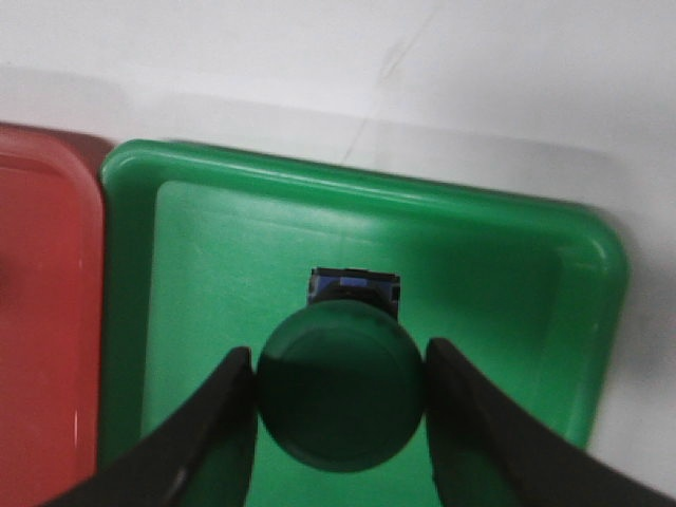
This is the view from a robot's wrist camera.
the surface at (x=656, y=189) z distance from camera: 9in
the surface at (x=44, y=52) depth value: 11in
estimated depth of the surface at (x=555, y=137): 9in
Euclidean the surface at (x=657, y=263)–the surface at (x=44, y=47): 13in
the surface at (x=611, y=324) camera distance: 9in
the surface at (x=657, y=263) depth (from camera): 9in
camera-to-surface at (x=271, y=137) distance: 10in
